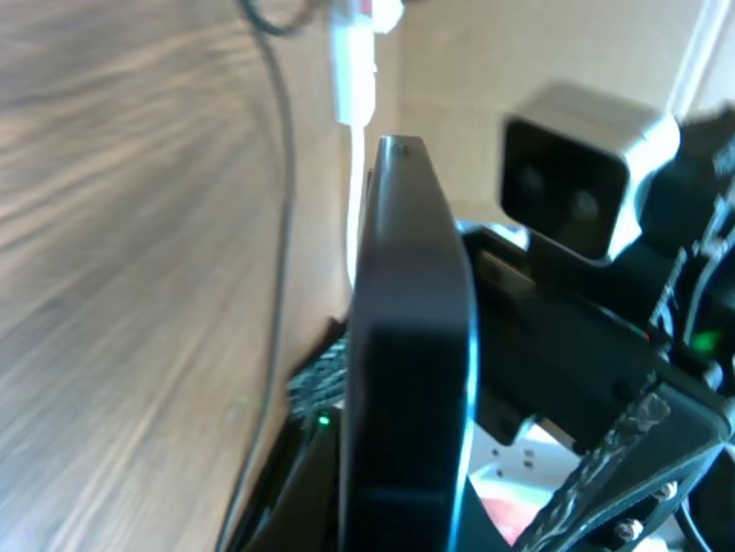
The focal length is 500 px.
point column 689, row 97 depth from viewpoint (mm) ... 755
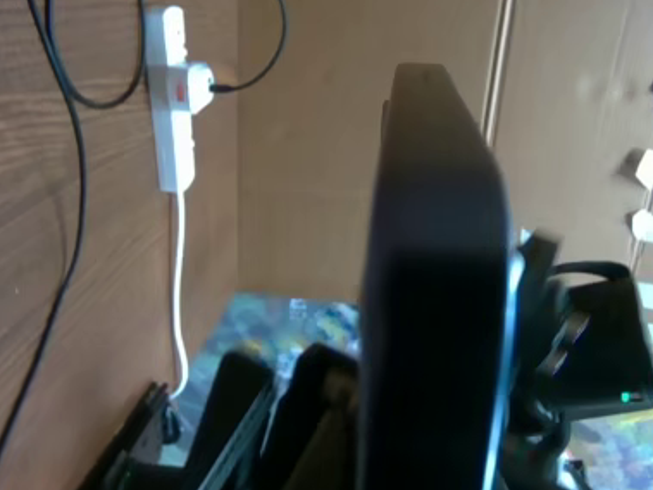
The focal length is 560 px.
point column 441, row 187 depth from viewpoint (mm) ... 61
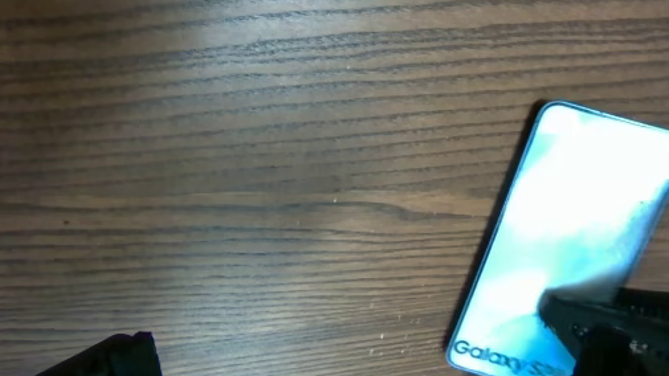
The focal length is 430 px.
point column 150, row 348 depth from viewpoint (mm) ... 98
